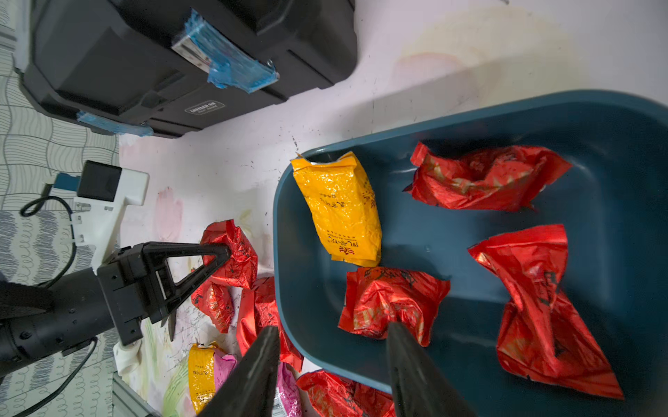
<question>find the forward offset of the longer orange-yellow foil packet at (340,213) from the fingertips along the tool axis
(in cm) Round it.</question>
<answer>About 11 cm.</answer>
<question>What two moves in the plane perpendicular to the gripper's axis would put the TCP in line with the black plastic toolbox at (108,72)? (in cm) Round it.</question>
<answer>You'd move 21 cm to the left and 9 cm up.</answer>
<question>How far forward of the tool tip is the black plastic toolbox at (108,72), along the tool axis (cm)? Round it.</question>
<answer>Approx. 18 cm.</answer>
